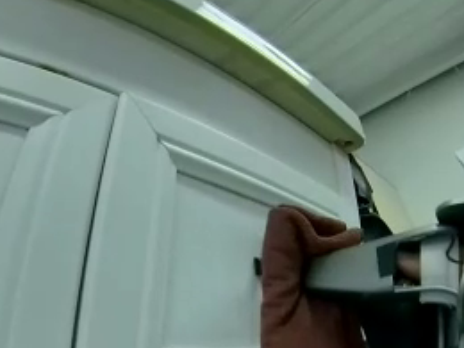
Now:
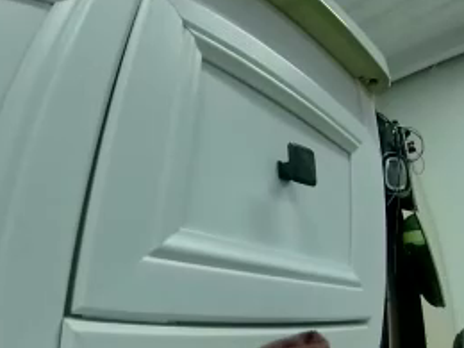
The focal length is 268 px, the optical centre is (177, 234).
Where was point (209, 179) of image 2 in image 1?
[187, 293]
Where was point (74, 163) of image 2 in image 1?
[61, 303]
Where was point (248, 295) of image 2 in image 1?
out of view
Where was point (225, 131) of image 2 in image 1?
[201, 241]
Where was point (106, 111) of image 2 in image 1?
[87, 246]
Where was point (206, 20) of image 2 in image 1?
[178, 127]
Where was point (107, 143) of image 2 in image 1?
[90, 280]
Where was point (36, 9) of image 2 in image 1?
[13, 137]
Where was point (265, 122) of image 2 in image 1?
[239, 221]
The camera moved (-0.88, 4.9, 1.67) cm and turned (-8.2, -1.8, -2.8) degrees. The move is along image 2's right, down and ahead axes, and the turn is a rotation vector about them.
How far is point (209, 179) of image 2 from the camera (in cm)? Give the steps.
Same point in image 1: (187, 293)
Lens distortion: small
Corrected for the turn = (187, 293) rotated by (8.2, 1.8, 2.8) degrees = (193, 254)
Disparity in y = 254 - 179 = 75 px
Pixels from centre = 254 - 234 = 20 px
Depth = (focal length * move down - pixels from centre * move ahead) / disparity = (268 * 4.9 - 20 * 1.67) / 75 = (1313.2 - 33.4) / 75 = 1279.8 / 75 = 17.1 cm
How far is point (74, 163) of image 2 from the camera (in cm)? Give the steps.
Same point in image 1: (61, 303)
Lens distortion: too large to triangulate
Estimated depth ~ 12.4 cm
